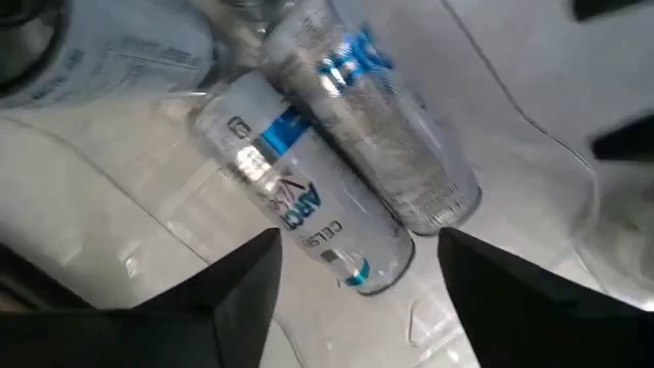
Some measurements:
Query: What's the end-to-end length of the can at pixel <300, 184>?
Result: 0.149 m.
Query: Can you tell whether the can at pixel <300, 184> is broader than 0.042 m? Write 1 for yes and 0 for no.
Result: 1
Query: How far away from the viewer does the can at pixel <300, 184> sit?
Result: 0.181 m.
